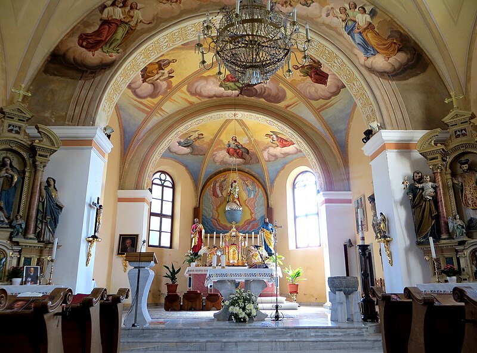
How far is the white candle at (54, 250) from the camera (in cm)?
661.3
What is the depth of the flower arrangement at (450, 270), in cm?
628.5
